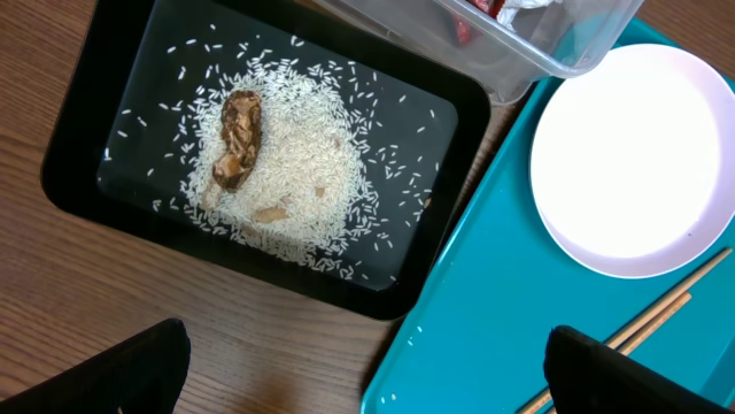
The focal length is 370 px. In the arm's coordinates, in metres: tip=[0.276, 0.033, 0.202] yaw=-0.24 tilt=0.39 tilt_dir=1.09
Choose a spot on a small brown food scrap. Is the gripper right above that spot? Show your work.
Small brown food scrap: pixel (233, 167)
Where the gripper would land: (341, 230)
Error right in the picture ≈ -0.079 m
Error up in the picture ≈ 0.049 m
Picture right, in the arm's axes = (cos(yaw), sin(yaw)) = (cos(-0.24), sin(-0.24)) = (0.971, -0.238)
Picture up, in the arm's axes = (-sin(yaw), cos(yaw)) = (0.238, 0.971)
Move = error right · picture right + error up · picture up = -0.079 · (0.971, -0.238) + 0.049 · (0.238, 0.971) = (-0.065, 0.066) m
New position = tip + move = (0.276, 0.033) + (-0.065, 0.066) = (0.211, 0.099) m
Length of the move = √((-0.065)² + 0.066²) = 0.093 m
Lined up (within 0.02 m)? 0.093 ≥ 0.02, so no
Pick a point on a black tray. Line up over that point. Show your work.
Black tray: pixel (106, 191)
Where the gripper would land: (341, 230)
Error right in the picture ≈ -0.180 m
Error up in the picture ≈ 0.030 m
Picture right, in the arm's axes = (cos(yaw), sin(yaw)) = (cos(-0.24), sin(-0.24)) = (0.971, -0.238)
Picture up, in the arm's axes = (-sin(yaw), cos(yaw)) = (0.238, 0.971)
Move = error right · picture right + error up · picture up = -0.180 · (0.971, -0.238) + 0.030 · (0.238, 0.971) = (-0.168, 0.072) m
New position = tip + move = (0.276, 0.033) + (-0.168, 0.072) = (0.108, 0.105) m
Length of the move = √((-0.168)² + 0.072²) = 0.183 m
Already lined up (within 0.02 m)? 0.183 ≥ 0.02, so no
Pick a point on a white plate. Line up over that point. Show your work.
White plate: pixel (634, 151)
Where the gripper would land: (341, 230)
Error right in the picture ≈ 0.246 m
Error up in the picture ≈ 0.066 m
Picture right, in the arm's axes = (cos(yaw), sin(yaw)) = (cos(-0.24), sin(-0.24)) = (0.971, -0.238)
Picture up, in the arm's axes = (-sin(yaw), cos(yaw)) = (0.238, 0.971)
Move = error right · picture right + error up · picture up = 0.246 · (0.971, -0.238) + 0.066 · (0.238, 0.971) = (0.255, 0.006) m
New position = tip + move = (0.276, 0.033) + (0.255, 0.006) = (0.531, 0.039) m
Length of the move = √(0.255² + 0.006²) = 0.255 m
Already lined up (within 0.02 m)? 0.255 ≥ 0.02, so no
